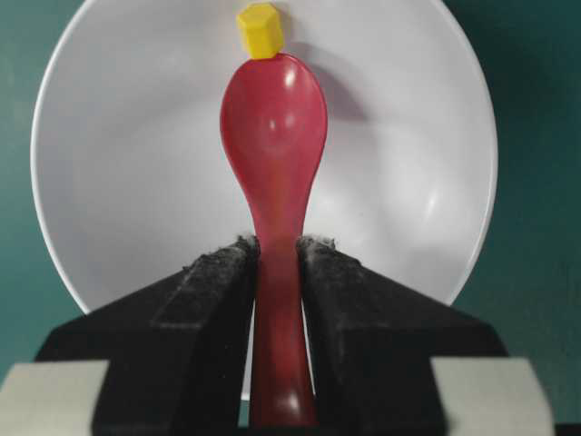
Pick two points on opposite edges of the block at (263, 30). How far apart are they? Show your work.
Actual size ≈ 1.4 cm
Endpoints: (241, 34), (282, 27)
Size in pixels = √((282 − 241)² + (34 − 27)²) = 42 px
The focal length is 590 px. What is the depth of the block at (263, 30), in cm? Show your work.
Distance from the camera = focal length × actual size ÷ size in pixels = 590 × 1.4 ÷ 42 = 19.7 cm
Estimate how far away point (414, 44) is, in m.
0.190
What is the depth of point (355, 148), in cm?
23.2
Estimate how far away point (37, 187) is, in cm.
19.9
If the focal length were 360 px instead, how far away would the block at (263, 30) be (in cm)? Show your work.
Distance from the camera = focal length × actual size ÷ size in pixels = 360 × 1.4 ÷ 42 = 12.0 cm
